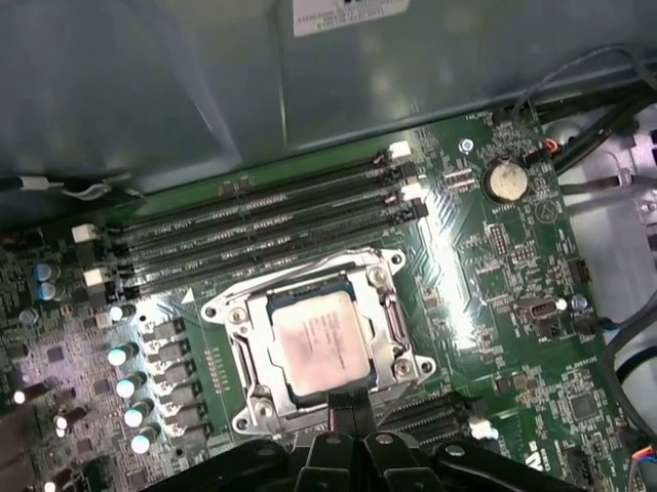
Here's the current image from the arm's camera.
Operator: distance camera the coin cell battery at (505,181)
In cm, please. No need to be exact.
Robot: 21cm, roughly.
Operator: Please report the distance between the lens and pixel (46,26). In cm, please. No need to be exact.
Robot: About 8cm from the camera.
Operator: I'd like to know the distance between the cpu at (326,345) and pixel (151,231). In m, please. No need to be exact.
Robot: That's roughly 0.10m.
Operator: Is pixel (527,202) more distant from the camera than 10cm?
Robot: yes
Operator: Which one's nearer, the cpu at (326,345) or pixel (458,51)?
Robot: That's pixel (458,51).
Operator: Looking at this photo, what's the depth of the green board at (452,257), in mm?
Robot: Roughly 207mm from the viewpoint.
